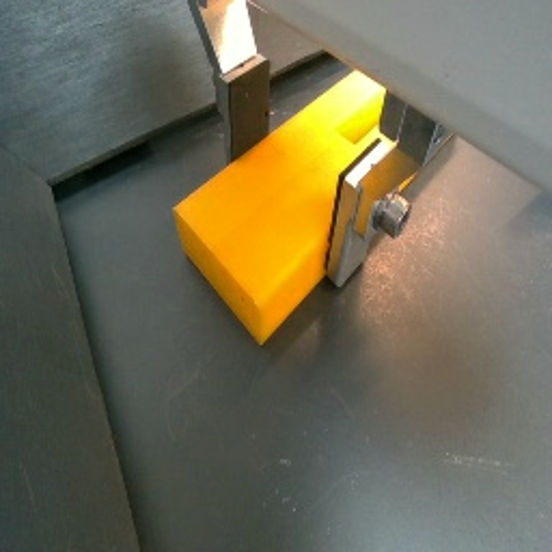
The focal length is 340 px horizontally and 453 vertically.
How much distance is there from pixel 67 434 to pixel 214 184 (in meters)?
0.082

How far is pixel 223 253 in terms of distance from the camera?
119mm

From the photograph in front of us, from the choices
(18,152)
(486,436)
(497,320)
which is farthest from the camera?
(18,152)

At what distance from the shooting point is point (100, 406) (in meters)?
0.106

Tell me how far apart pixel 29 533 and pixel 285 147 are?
0.418 ft

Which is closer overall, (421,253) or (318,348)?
(318,348)

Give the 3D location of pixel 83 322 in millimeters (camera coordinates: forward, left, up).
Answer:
(123, 68, -12)

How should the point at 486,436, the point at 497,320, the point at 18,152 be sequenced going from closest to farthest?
the point at 486,436 → the point at 497,320 → the point at 18,152

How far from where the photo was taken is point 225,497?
10.0 cm

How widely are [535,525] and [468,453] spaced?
19mm

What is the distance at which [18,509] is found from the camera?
7.5 cm

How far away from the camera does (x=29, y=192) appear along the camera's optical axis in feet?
0.483

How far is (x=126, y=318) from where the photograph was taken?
0.134 meters

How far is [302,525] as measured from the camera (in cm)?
9.6

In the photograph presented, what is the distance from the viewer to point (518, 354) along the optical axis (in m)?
0.119

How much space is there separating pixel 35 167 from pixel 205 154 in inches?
3.26

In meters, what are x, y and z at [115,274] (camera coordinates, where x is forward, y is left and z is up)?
(0.146, 0.067, 0.001)

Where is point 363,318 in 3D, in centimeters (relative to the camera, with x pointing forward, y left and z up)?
(12.9, -3.6, -1.1)

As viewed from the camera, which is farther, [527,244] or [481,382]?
[527,244]

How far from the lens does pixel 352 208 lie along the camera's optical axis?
0.341 feet

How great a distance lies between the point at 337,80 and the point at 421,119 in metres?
0.146

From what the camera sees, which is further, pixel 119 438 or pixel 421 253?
pixel 421 253
